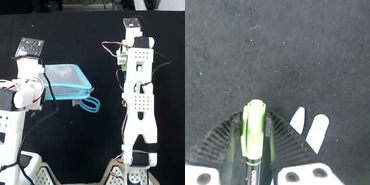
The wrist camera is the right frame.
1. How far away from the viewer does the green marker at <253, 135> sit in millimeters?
123
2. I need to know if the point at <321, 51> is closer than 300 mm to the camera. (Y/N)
Y
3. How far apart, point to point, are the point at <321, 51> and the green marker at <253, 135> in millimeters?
79
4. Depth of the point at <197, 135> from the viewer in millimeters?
145
